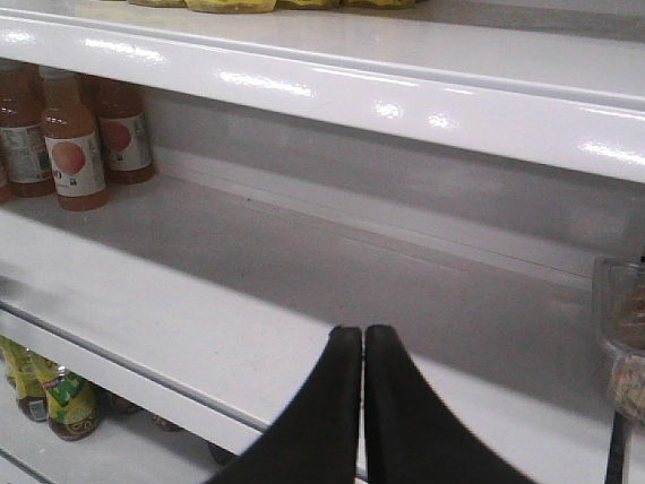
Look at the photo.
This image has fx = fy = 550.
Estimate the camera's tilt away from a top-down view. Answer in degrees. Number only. 61
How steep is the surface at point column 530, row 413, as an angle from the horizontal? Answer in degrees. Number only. 0
